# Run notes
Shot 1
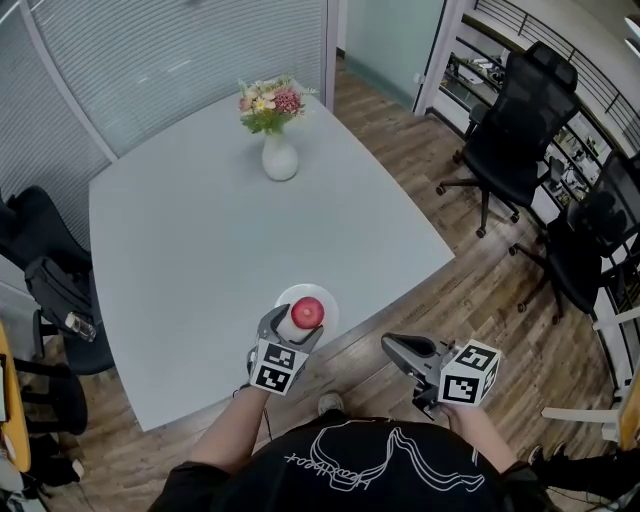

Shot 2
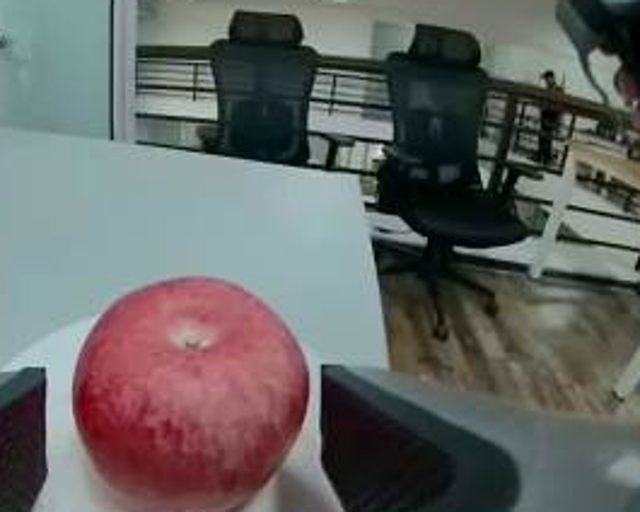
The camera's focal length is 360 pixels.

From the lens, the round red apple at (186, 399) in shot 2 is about 7.3 cm away.
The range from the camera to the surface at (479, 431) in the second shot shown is 6.2 cm.
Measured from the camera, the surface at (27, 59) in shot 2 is 117.9 cm away.
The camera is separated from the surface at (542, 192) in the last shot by 258.5 cm.
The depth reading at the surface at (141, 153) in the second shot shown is 45.4 cm.
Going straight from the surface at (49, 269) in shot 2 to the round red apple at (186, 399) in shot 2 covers 19.0 cm.
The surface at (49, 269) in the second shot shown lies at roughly 19.4 cm from the camera.
